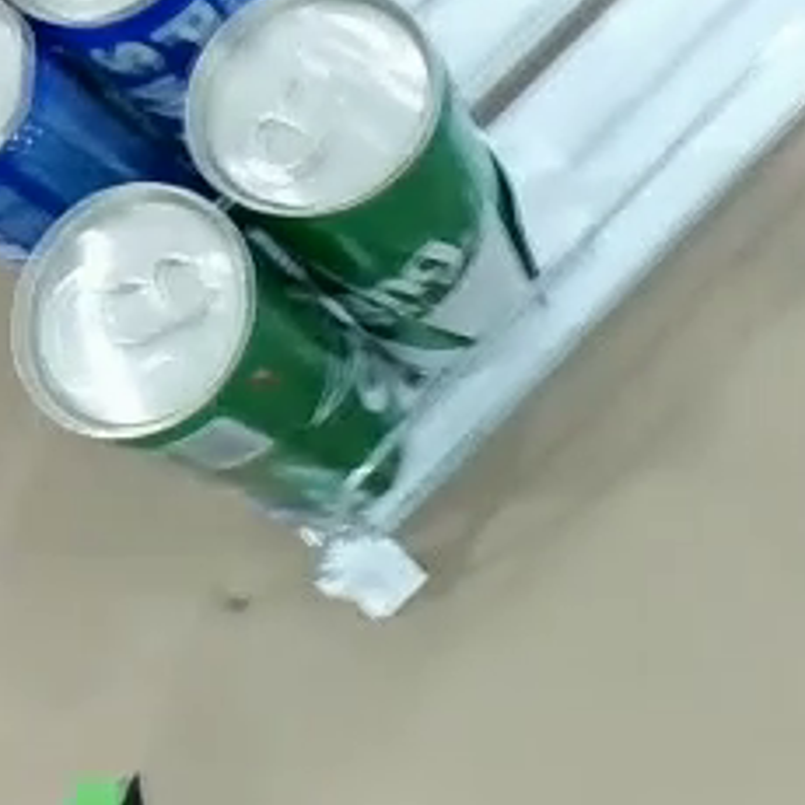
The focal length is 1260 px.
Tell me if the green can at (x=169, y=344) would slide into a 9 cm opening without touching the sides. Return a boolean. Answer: True
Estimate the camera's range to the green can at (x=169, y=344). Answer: The camera's distance to the green can at (x=169, y=344) comes out to 24.0 cm.
